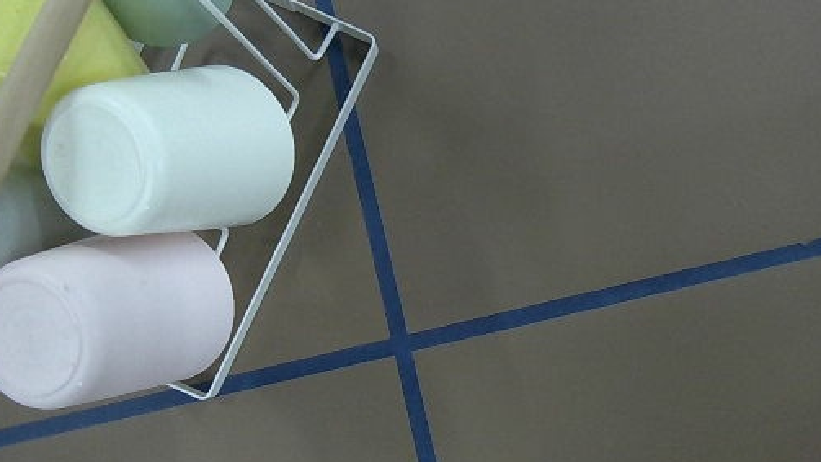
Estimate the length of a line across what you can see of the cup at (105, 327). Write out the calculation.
Physical size ≈ 6.2 cm
Endpoints: (82, 240), (123, 393)
Size in the image = √((123 − 82)² + (393 − 240)²) = 158 px
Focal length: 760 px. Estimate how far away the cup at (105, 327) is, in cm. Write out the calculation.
Depth = focal length × physical size ÷ size in the image = 760 × 6.2 ÷ 158 = 29.8 cm
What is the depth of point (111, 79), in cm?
31.1
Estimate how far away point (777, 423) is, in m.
0.422
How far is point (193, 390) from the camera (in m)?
0.430
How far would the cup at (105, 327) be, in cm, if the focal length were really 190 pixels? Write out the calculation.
Depth = focal length × physical size ÷ size in the image = 190 × 6.2 ÷ 158 = 7.5 cm
